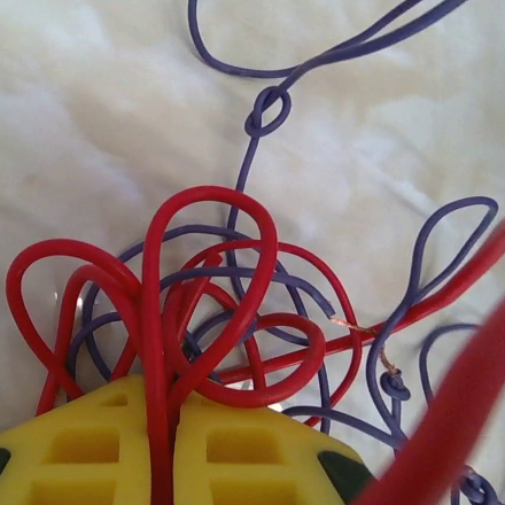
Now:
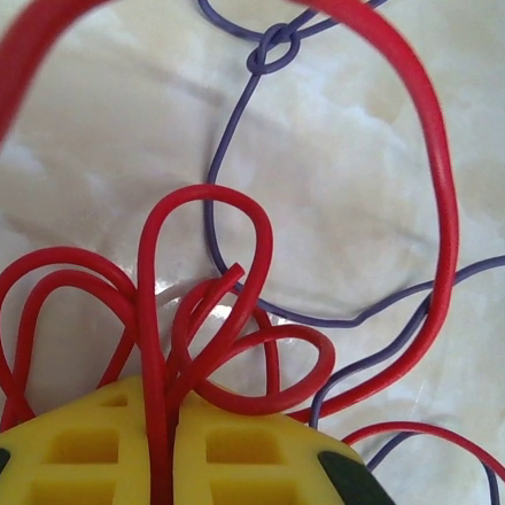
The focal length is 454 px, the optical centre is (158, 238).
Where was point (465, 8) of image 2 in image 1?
[503, 107]
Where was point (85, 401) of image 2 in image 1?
on the gripper
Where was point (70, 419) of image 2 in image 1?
on the gripper
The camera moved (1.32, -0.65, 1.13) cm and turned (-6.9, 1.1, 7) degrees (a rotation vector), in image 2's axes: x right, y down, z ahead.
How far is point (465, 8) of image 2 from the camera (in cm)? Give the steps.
In image 1: (503, 107)
Lens distortion: small
With the camera's turn undone = (503, 107) rotated by (6.9, -1.1, -7) degrees = (483, 5)
Disparity in x = 483 − 465 = 18 px
Pixels from centre = 483 − 158 = 325 px
Depth = (focal length × move right − pixels from centre × move ahead) / disparity = (454 × 1.32 − 325 × 1.13) / 18 = (599.28 − 367.25) / 18 = 232.03 / 18 = 12.9 cm
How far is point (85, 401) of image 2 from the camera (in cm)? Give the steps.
In image 1: it moves with the camera, so can't triangulate
Estimated depth ≈ 8.1 cm
